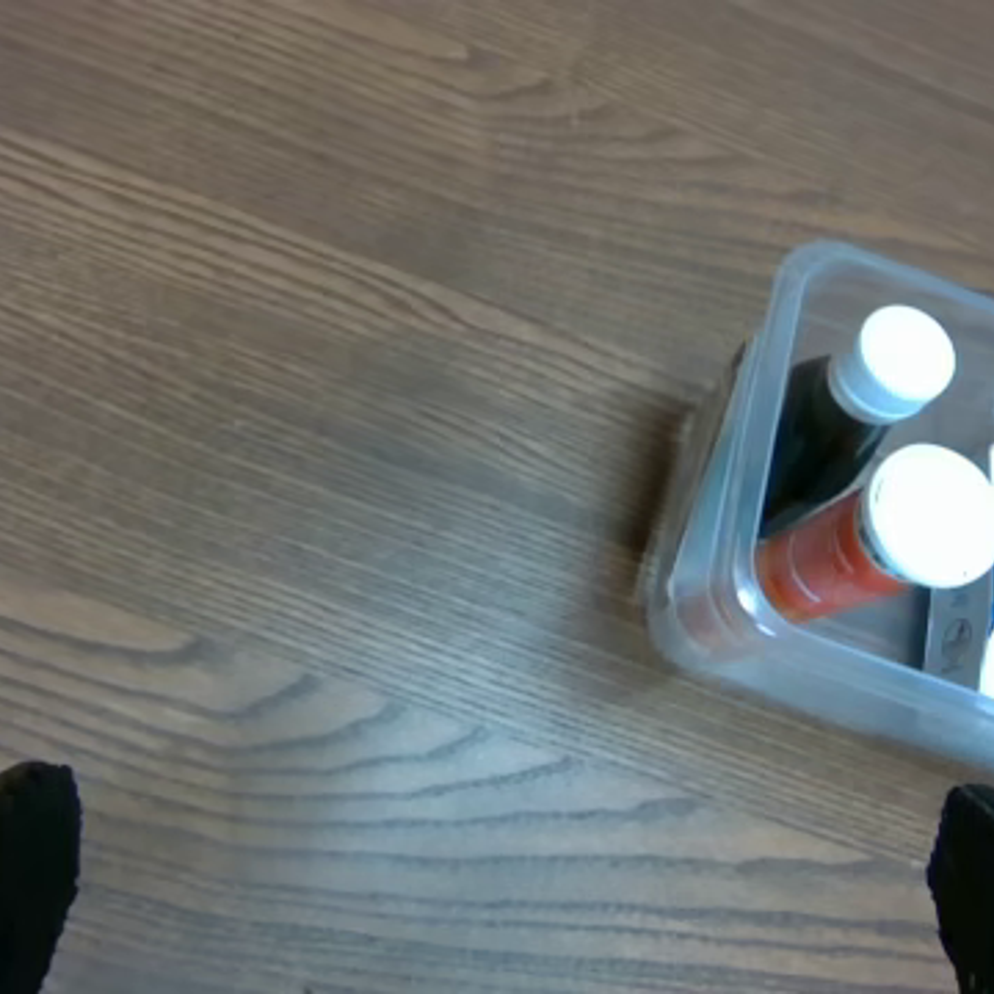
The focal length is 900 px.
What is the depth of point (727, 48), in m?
0.433
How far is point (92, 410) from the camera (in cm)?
31.7
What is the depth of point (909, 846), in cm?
32.9
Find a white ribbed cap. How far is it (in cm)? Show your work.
Location: (890, 374)
Edge pixels: (848, 412), (936, 324)
Size in the image = sqrt((936 - 848)^2 + (412 - 324)^2) = 124 px
Real size ≈ 3.4 cm
Distance from the camera = focal length * real size / size in the image = 900 * 3.4 / 124 = 24.7 cm
